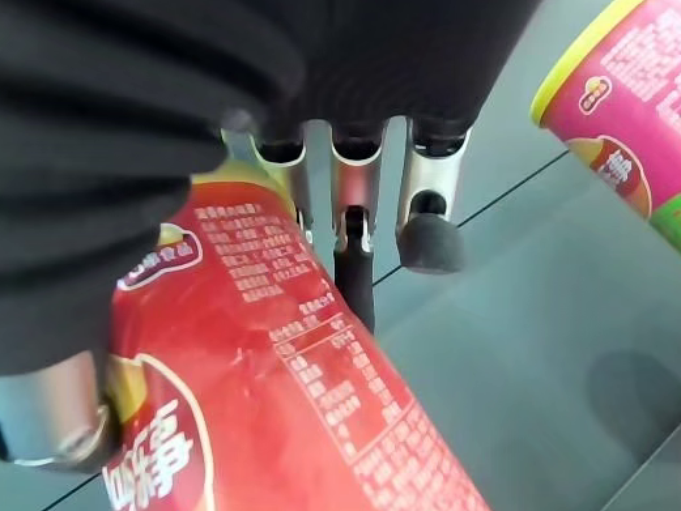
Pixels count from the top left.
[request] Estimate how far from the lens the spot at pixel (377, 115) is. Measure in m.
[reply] 0.076 m.
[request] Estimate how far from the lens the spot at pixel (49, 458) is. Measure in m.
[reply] 0.073 m.
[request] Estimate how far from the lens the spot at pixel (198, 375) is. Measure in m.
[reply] 0.086 m.
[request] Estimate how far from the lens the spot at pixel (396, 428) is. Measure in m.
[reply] 0.090 m.
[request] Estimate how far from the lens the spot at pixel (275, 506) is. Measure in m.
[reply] 0.074 m.
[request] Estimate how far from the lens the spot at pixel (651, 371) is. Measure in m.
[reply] 0.290 m.
